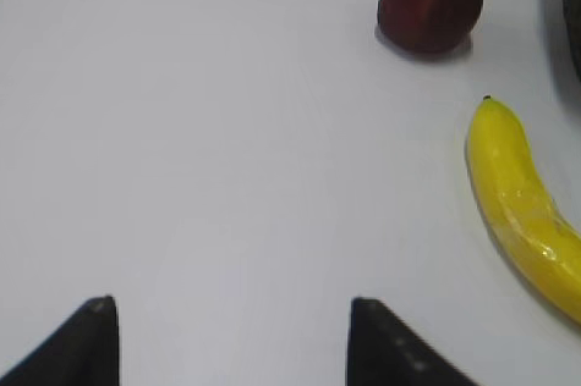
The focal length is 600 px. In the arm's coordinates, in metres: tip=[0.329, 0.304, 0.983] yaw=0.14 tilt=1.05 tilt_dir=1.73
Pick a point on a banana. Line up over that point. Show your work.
Banana: at (537, 224)
Where the gripper would land: below the image
Gap right in the image: about 0.163 m
Gap up in the image: about 0.141 m
Image right, in the arm's axes = (cos(yaw), sin(yaw)) = (cos(0.14), sin(0.14)) = (0.990, 0.140)
Image up, in the arm's axes = (-sin(yaw), cos(yaw)) = (-0.140, 0.990)
Move = gap right * image right + gap up * image up = 0.163 * (0.990, 0.140) + 0.141 * (-0.140, 0.990) = (0.142, 0.162) m
Goal = tip + move = (0.329, 0.304) + (0.142, 0.162) = (0.471, 0.466) m
Length of the move = sqrt(0.142^2 + 0.162^2) = 0.215 m
Lined up already (within 0.02 m)? 0.215 >= 0.02, so no
